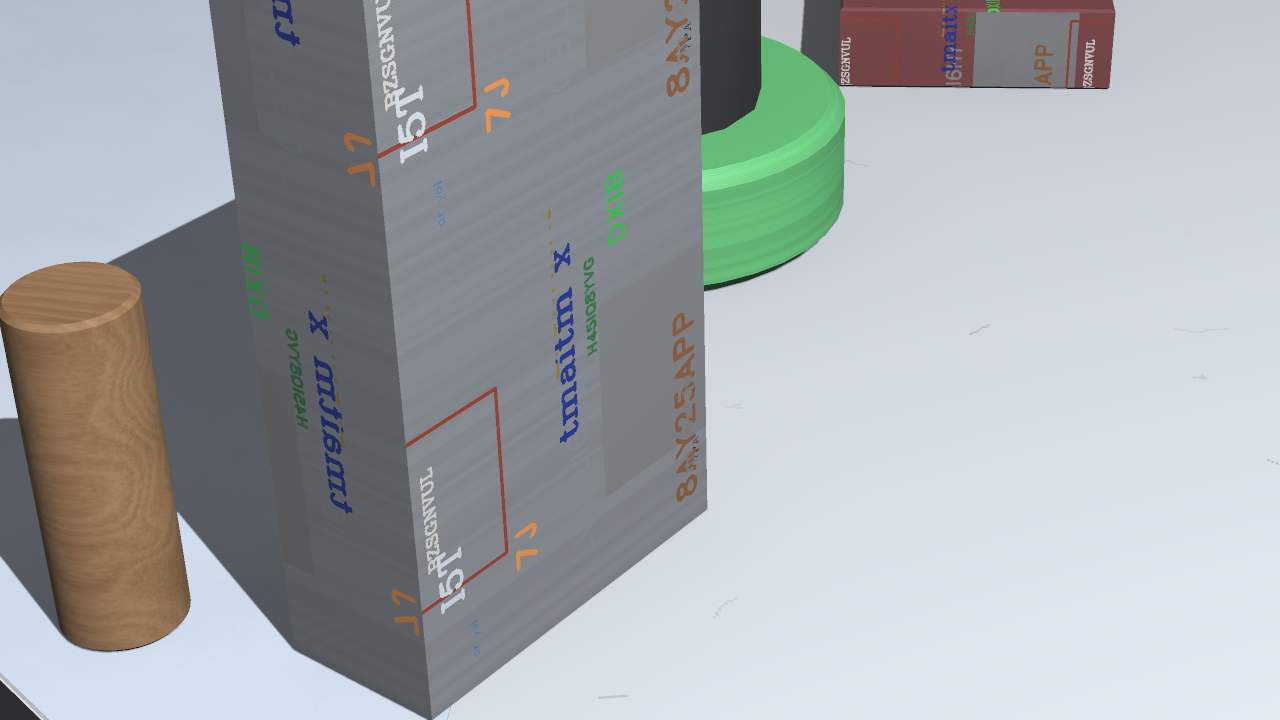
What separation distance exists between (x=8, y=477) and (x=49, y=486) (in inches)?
3.29

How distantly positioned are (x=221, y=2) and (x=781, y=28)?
377mm

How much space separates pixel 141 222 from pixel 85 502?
0.665ft

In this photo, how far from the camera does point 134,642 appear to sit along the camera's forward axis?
0.473m

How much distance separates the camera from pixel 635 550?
493mm

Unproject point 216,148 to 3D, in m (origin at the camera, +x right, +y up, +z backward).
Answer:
(-0.127, 0.063, -0.684)

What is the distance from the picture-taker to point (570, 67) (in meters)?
0.424

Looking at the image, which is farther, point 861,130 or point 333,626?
point 861,130

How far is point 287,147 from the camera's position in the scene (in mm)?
404

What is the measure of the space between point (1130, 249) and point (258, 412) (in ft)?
0.773

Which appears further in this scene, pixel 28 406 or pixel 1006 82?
pixel 1006 82

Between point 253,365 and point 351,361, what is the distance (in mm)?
162

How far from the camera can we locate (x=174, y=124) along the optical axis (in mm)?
700

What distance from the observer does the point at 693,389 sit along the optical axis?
1.615ft

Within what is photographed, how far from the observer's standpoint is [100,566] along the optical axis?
18.21 inches

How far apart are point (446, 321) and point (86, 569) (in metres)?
0.102

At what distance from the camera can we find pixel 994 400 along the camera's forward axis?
1.807 feet

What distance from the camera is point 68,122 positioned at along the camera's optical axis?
27.69 inches

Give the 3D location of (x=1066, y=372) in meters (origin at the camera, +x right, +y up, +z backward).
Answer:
(0.104, -0.003, -0.561)

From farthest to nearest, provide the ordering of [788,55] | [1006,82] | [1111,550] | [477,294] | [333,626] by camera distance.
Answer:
1. [1006,82]
2. [788,55]
3. [1111,550]
4. [333,626]
5. [477,294]

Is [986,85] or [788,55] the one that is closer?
[788,55]

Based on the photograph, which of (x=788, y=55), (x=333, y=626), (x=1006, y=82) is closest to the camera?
(x=333, y=626)

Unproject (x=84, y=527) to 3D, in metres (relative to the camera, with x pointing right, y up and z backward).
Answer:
(-0.111, -0.033, -0.458)
